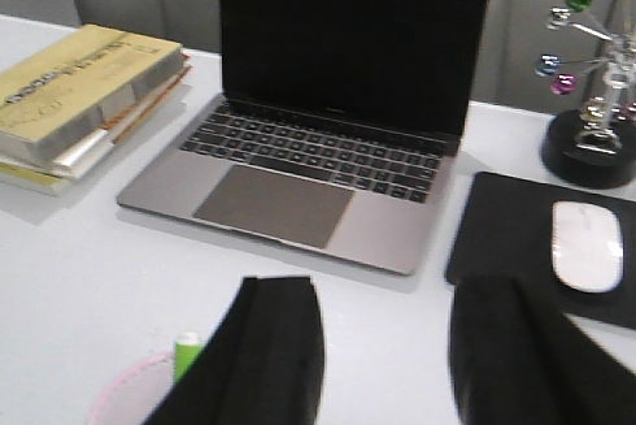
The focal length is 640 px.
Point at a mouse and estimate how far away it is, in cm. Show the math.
Pixel: (588, 252)
Edge pixels: (552, 246), (622, 246)
Span in the image = 622 - 552 = 70 px
Actual span: about 6.2 cm
Distance from the camera = focal length * actual span / span in the image = 640 * 6.2 / 70 = 56.7 cm
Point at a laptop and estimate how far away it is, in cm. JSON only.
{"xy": [323, 151], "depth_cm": 68.9}
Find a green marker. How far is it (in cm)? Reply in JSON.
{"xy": [187, 343], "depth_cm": 36.6}
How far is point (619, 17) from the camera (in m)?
0.887
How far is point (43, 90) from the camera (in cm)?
67.0
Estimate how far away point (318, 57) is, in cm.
71.8
